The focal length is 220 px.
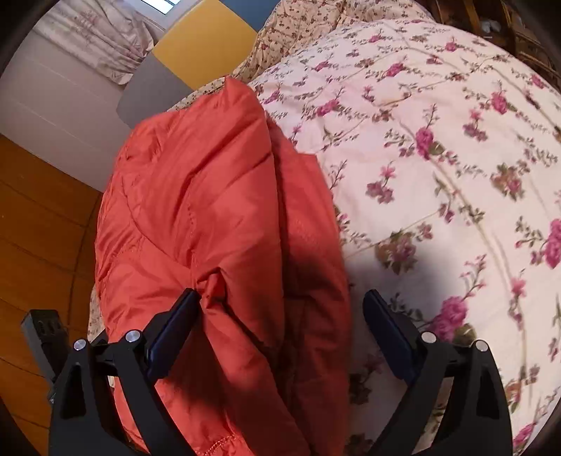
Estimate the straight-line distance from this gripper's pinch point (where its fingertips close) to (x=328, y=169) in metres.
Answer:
0.10

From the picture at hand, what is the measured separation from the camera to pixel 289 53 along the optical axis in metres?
0.65

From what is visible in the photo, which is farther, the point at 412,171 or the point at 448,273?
the point at 412,171

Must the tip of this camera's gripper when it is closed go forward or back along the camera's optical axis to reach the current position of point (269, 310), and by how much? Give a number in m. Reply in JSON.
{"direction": "back", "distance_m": 0.030}

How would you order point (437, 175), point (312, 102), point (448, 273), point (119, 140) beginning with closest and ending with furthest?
point (448, 273)
point (437, 175)
point (312, 102)
point (119, 140)

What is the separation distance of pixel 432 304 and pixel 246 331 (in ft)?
0.31

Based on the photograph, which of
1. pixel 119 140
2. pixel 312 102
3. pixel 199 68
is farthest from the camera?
pixel 119 140

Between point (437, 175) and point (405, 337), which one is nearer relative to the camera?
point (405, 337)

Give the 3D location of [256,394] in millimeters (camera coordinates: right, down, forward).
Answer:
(-11, 73, 80)

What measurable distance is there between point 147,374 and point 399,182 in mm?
166

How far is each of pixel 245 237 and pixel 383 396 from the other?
11.2 cm

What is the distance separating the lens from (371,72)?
0.17 m

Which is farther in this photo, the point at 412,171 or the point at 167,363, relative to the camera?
the point at 412,171

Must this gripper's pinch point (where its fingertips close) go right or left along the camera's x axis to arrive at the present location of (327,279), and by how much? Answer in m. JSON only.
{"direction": "right", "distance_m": 0.024}

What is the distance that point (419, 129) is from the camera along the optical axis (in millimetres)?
122

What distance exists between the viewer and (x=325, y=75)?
0.708 feet

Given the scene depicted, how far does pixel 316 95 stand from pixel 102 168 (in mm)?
1824

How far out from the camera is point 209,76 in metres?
0.70

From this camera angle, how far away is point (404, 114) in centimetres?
13.4

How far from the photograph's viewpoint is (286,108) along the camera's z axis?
9.16 inches

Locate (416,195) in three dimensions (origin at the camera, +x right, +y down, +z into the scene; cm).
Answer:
(8.4, -2.5, 11.3)

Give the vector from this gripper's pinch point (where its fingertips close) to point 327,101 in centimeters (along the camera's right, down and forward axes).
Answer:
(4.9, -18.0, 6.5)

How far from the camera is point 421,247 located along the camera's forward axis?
101mm

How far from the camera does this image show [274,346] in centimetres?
9.6

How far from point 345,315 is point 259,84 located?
1.148 ft

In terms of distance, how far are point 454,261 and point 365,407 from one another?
92 millimetres

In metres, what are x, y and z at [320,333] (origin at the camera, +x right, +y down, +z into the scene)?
(0.021, 0.051, 0.104)
